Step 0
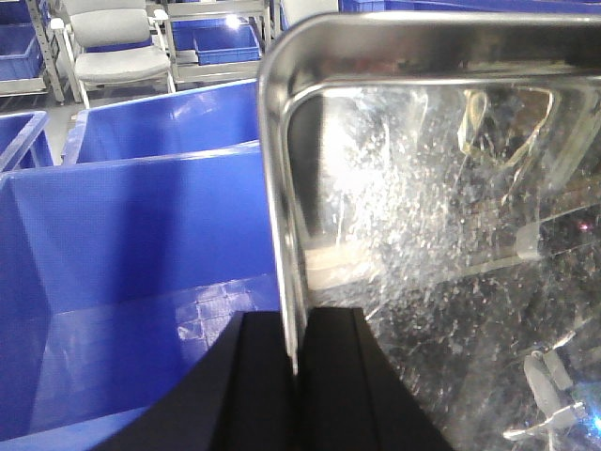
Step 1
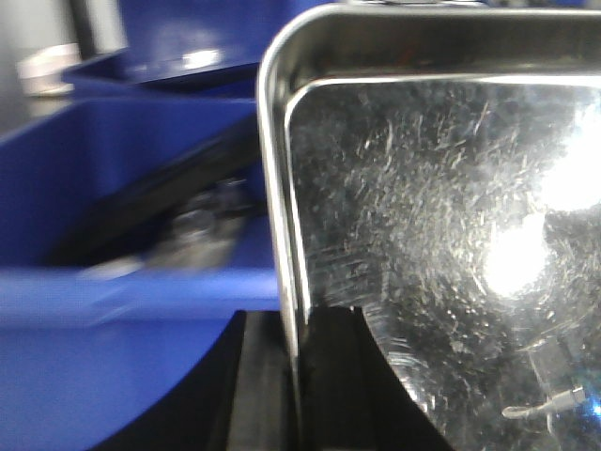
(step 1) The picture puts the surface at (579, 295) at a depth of 16.3 cm.
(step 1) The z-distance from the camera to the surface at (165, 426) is 6.8 cm.
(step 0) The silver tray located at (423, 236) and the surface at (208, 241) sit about 39.9 cm from each other.
